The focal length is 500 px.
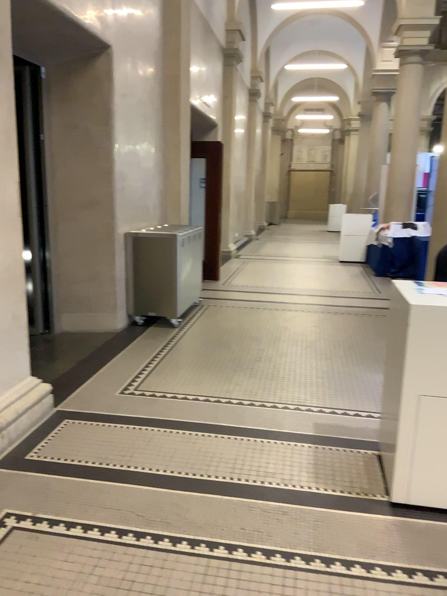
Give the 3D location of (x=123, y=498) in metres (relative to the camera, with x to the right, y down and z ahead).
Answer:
(-0.47, 0.98, 2.37)

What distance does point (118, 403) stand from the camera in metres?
3.43

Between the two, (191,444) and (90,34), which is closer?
(191,444)

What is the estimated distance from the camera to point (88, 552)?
2023 millimetres

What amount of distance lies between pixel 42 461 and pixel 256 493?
1.15m

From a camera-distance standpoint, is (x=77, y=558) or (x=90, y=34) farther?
(x=90, y=34)

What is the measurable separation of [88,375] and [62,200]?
6.16ft

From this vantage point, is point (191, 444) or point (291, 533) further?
point (191, 444)

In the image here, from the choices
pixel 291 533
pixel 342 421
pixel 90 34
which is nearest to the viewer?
pixel 291 533

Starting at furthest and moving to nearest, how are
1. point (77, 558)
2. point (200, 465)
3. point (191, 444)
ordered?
1. point (191, 444)
2. point (200, 465)
3. point (77, 558)

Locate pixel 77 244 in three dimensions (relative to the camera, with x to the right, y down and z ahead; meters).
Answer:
(-1.45, -0.47, 4.95)

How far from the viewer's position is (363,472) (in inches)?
103

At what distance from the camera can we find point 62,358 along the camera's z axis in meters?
4.23

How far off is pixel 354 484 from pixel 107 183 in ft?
11.8

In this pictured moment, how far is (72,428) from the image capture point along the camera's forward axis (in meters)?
3.03

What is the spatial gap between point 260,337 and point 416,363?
2.80 meters

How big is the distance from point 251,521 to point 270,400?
52.2 inches

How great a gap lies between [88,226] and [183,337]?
4.77 feet

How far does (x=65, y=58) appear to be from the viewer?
456 cm

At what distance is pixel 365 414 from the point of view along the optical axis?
3.28 metres

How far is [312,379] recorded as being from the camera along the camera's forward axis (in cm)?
388

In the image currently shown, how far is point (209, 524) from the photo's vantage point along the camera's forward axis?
7.22 feet

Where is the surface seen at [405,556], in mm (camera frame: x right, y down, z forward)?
(753, 1094, 2055)
